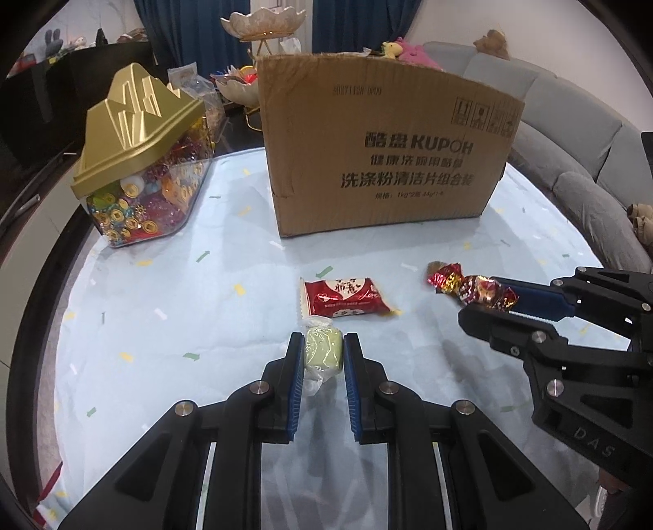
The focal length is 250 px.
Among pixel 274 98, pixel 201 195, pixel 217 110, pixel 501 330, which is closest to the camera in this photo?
pixel 501 330

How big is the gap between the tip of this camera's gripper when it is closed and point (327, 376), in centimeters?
2.1

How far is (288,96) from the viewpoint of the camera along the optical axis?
0.403 ft

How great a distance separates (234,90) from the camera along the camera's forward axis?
0.334m

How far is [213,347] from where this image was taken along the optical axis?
156 millimetres

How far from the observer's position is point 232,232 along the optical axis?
227mm

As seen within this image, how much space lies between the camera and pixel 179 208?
22.9 cm

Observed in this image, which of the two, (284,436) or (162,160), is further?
(162,160)

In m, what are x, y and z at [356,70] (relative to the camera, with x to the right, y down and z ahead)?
(0.020, -0.128, 0.115)

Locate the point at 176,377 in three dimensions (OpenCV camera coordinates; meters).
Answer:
(-0.101, 0.068, 0.140)

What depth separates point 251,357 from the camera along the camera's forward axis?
6.03 inches

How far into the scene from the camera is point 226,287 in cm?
18.8

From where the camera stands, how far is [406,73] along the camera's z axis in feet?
0.386

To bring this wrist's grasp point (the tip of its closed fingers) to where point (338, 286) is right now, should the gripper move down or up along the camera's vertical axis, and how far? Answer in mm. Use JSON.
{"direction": "up", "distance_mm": 29}

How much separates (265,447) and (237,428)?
0.080 metres

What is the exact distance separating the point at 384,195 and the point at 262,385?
17.9 cm

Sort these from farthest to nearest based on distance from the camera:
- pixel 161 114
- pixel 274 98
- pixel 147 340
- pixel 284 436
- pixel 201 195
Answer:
pixel 201 195, pixel 161 114, pixel 147 340, pixel 274 98, pixel 284 436

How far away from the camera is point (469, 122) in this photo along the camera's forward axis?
15.1 centimetres

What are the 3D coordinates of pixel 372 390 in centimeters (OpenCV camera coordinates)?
(1.7, 3.9, 7.9)

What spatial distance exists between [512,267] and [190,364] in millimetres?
298

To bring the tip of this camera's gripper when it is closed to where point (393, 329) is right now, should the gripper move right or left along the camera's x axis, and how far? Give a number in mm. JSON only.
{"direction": "right", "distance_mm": 48}

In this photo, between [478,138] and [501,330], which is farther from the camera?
[478,138]

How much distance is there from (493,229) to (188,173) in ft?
1.182

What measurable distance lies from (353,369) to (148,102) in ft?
0.989

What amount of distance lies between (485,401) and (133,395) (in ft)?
0.812

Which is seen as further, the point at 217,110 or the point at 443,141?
the point at 217,110

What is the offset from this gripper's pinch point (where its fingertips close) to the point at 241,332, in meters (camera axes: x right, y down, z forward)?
(-0.057, 0.003, 0.034)
